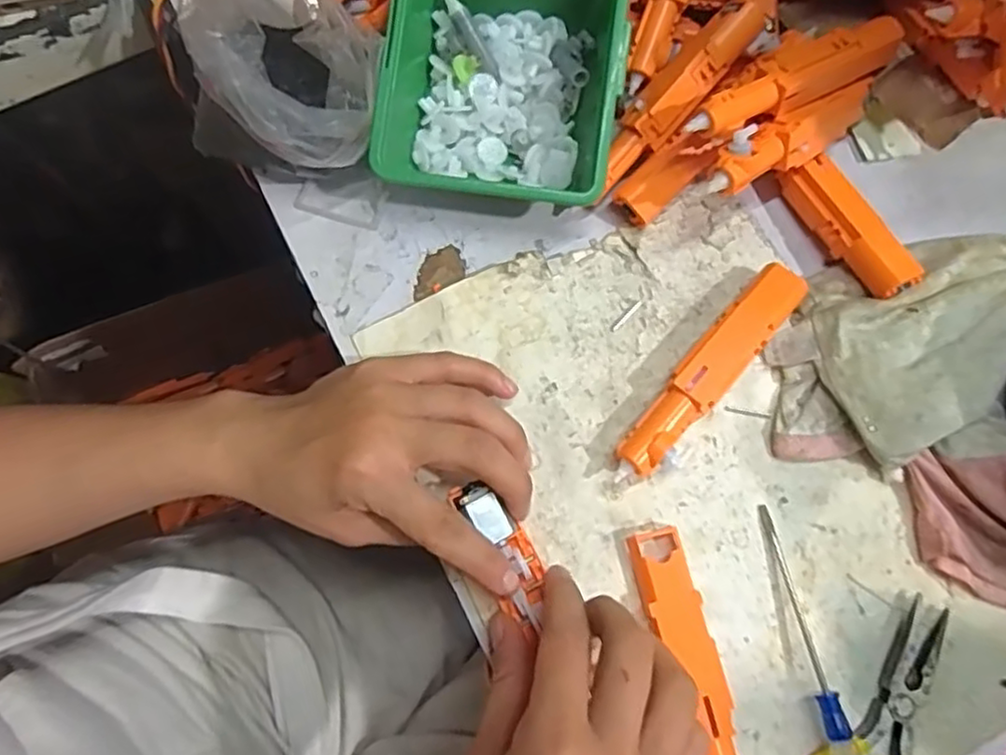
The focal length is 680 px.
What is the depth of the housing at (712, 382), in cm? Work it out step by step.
Edges: (792, 271), (628, 468)
Actual size ≈ 11.8 cm
Apparent size = √((792 − 628)² + (468 − 271)²) = 256 px
Depth = focal length × actual size / apparent size = 680 × 11.8 / 256 = 31.3 cm
